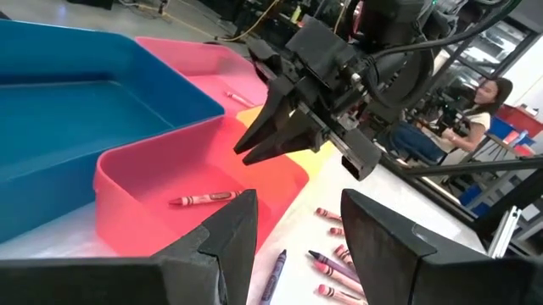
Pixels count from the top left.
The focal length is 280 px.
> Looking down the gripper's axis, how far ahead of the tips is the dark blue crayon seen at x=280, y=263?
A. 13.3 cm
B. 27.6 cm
A
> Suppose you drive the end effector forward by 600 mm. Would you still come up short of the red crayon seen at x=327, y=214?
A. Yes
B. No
B
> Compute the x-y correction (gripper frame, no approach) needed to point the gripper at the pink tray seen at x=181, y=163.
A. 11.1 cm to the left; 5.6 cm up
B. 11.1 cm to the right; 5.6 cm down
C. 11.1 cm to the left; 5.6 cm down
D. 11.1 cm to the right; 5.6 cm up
C
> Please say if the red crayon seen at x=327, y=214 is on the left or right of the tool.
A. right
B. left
A
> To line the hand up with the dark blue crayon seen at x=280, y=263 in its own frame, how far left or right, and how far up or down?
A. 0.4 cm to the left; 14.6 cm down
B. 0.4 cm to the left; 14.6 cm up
A
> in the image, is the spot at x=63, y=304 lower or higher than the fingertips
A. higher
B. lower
B
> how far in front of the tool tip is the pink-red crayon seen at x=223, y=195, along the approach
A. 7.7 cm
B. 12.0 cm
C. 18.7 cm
C
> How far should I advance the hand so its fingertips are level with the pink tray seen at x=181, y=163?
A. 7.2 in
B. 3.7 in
A
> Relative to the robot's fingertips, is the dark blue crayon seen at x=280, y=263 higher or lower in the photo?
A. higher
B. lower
B
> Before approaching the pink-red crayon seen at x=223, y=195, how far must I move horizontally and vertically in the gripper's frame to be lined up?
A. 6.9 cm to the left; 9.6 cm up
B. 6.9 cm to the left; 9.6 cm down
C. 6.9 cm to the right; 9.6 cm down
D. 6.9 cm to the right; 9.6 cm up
B
